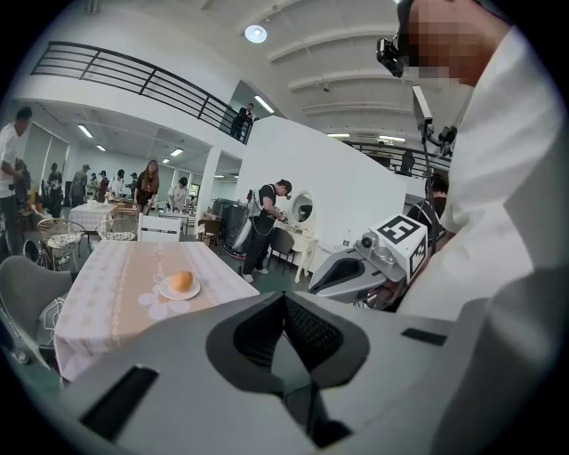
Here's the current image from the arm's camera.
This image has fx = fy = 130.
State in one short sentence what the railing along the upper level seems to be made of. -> The railing seems to be made of dark-painted metal.
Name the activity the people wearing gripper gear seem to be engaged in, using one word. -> Manipulation
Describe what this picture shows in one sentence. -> A fisheye view past a gray gripper shows a large white room where several people stand among tables and chairs, with a bread-like item on a white plate on a nearby patterned tablecloth.
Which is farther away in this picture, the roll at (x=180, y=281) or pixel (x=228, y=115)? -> Pixel (x=228, y=115).
